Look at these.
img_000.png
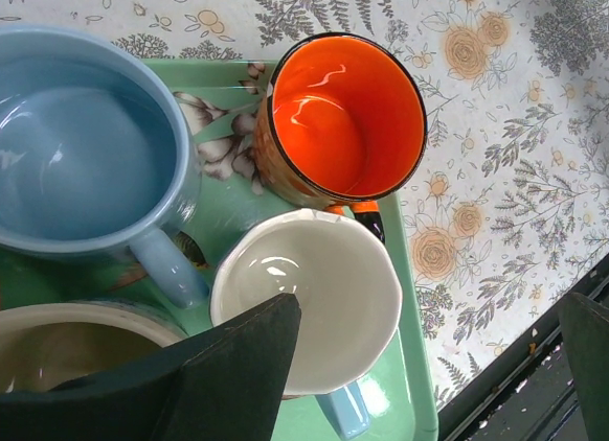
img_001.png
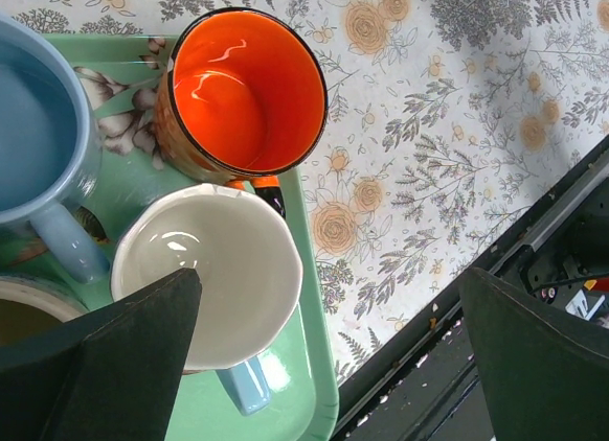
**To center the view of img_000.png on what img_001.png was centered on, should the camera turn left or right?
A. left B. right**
B

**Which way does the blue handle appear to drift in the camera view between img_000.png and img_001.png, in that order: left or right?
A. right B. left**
B

